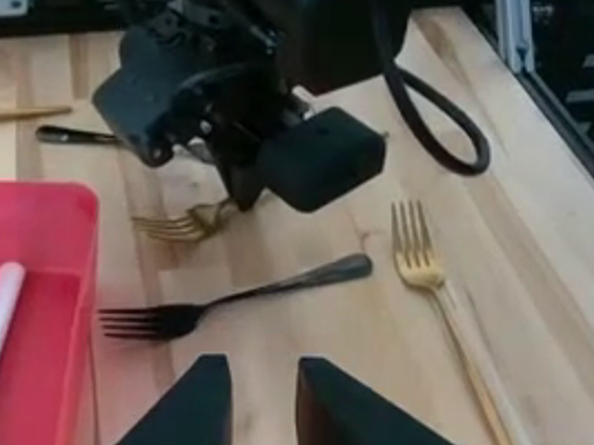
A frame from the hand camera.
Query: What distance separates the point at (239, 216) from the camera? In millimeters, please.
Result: 480 mm
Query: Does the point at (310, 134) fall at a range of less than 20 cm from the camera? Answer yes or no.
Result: no
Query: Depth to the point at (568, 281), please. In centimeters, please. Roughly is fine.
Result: 47 cm
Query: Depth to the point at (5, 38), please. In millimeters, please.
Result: 596 mm
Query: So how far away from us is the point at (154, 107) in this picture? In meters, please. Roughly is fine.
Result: 0.36 m
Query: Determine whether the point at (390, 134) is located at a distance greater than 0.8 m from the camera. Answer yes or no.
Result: no
